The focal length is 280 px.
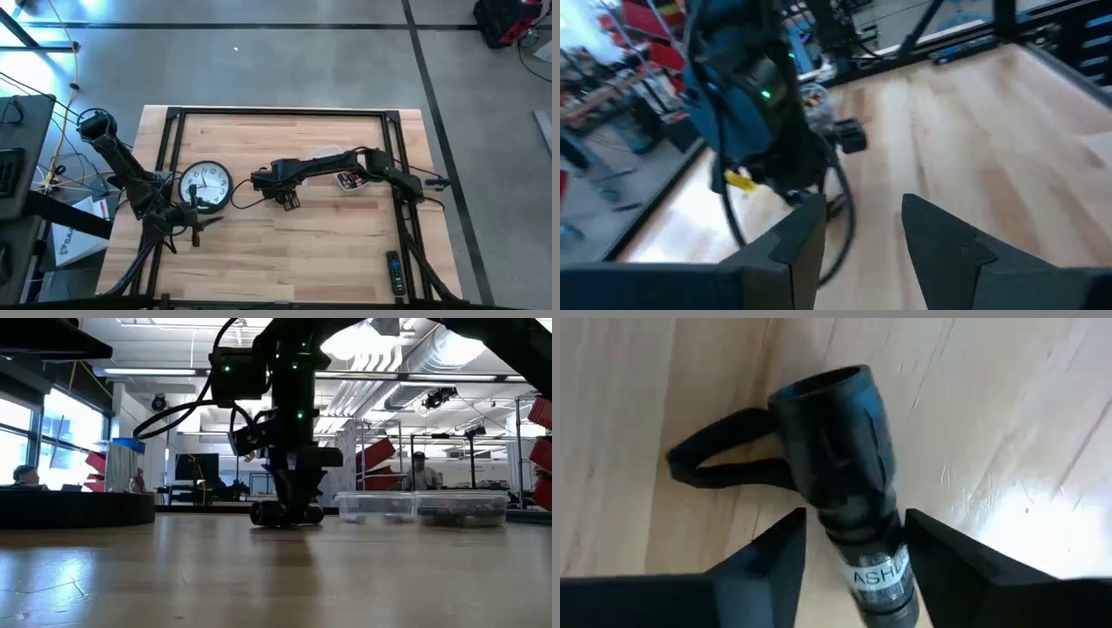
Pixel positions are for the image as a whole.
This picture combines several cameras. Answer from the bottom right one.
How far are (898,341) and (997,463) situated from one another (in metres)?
0.077

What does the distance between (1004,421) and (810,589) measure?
13.0 centimetres

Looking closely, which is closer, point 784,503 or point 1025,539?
point 784,503

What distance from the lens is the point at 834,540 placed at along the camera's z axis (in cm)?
10.0

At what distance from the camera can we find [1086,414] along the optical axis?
0.456ft

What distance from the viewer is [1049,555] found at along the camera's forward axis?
0.173m

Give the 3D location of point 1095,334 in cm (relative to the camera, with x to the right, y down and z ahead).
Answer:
(11.4, -6.2, 12.3)

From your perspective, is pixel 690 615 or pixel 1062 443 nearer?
pixel 690 615

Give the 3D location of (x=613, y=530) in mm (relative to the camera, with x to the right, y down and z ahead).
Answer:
(-97, 24, 120)

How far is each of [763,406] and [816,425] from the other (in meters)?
0.045

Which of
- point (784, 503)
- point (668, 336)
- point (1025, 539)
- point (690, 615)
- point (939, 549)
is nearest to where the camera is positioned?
point (690, 615)

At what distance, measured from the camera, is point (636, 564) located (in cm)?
12.8

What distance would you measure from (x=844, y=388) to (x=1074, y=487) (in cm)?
15.4

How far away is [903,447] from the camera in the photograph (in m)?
0.126

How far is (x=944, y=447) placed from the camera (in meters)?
0.128

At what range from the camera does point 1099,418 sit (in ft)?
0.465

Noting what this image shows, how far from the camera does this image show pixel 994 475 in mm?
139
